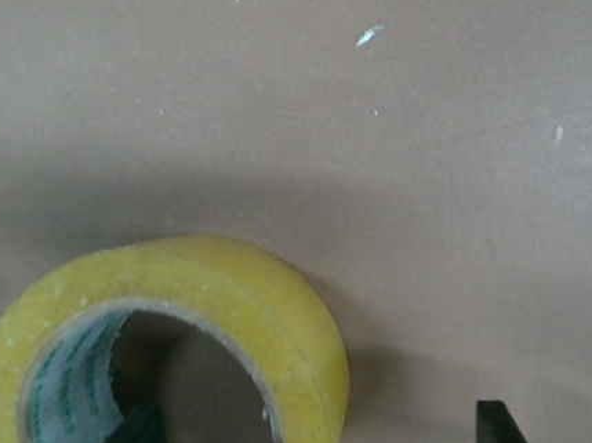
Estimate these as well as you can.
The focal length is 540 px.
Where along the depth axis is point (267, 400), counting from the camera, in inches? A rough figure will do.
6

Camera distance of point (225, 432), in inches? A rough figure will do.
8

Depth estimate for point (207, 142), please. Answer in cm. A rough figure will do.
19

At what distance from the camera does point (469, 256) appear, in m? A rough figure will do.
0.18

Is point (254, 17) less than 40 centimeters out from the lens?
Yep.

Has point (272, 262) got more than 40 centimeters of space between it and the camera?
Nope.

